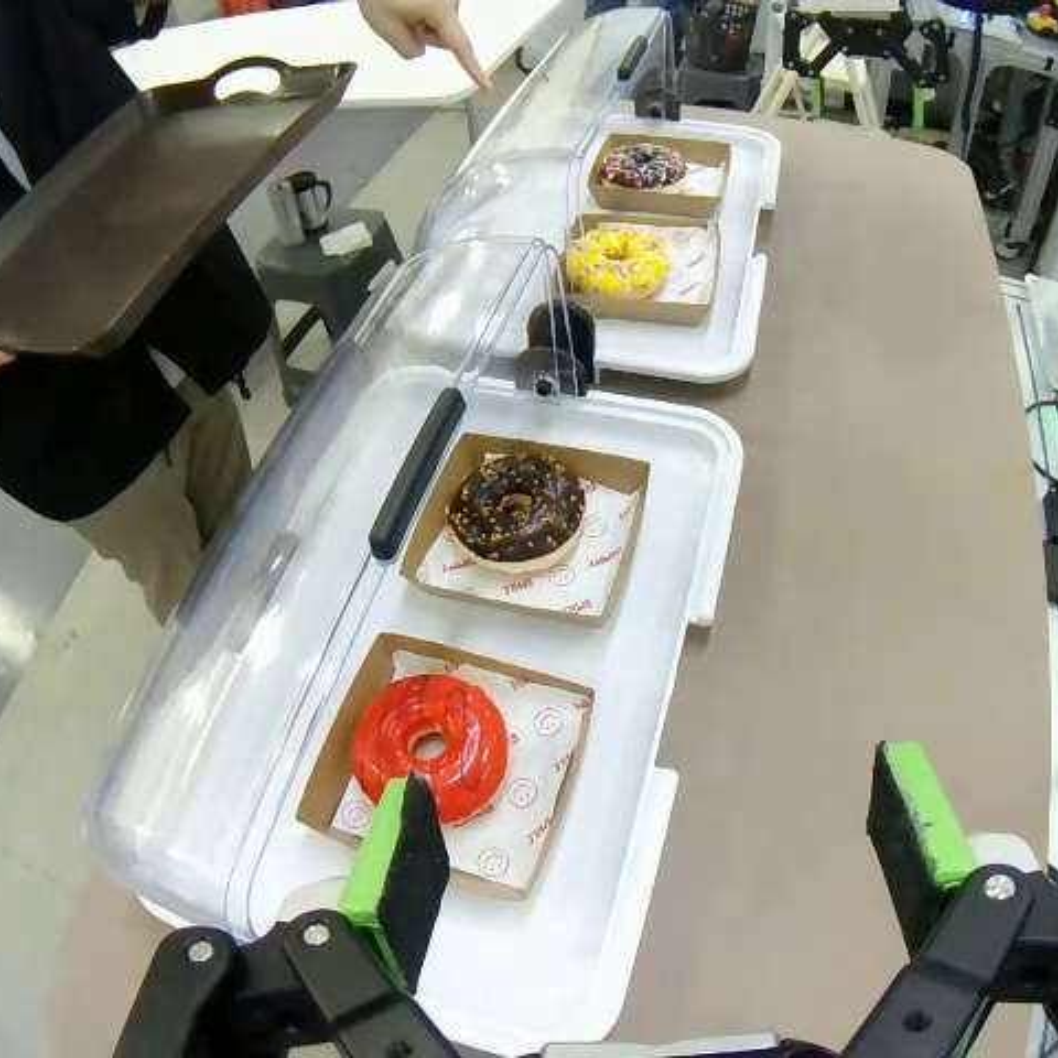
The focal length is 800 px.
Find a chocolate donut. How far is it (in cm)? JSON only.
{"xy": [519, 512], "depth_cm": 53.3}
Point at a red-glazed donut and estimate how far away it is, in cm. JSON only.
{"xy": [419, 706], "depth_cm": 45.0}
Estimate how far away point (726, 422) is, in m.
0.62
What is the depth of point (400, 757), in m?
0.43
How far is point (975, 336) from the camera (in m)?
0.68
